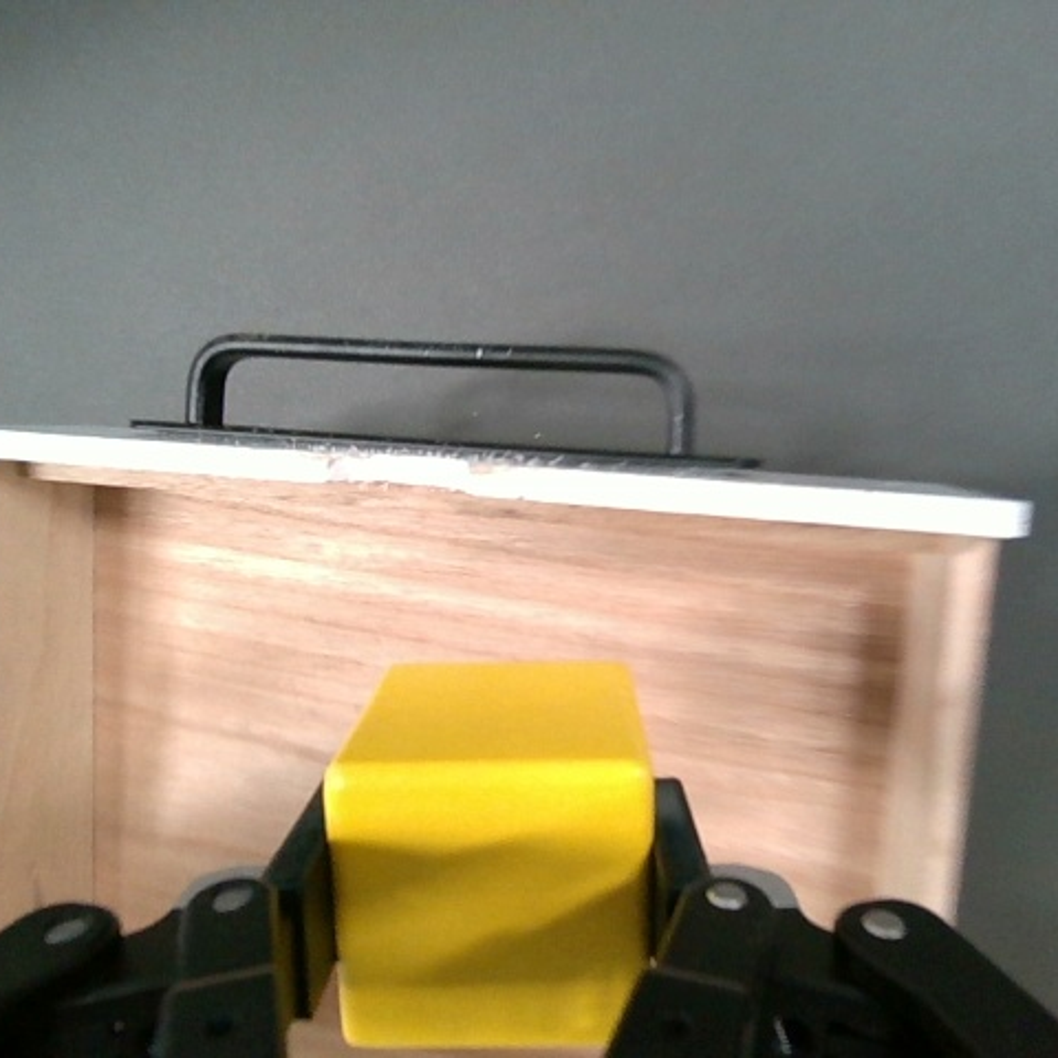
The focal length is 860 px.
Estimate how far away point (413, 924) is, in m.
0.13
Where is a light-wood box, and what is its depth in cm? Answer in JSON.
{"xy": [188, 611], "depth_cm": 31.6}
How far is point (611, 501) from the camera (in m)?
0.22
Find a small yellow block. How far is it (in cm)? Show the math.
Pixel: (486, 792)
Edges: (333, 855), (649, 855)
Apparent span = 649 - 333 = 316 px
Actual span ≈ 4.7 cm
Distance = focal length × actual span / apparent span = 860 × 4.7 / 316 = 12.8 cm
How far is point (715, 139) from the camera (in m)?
0.36
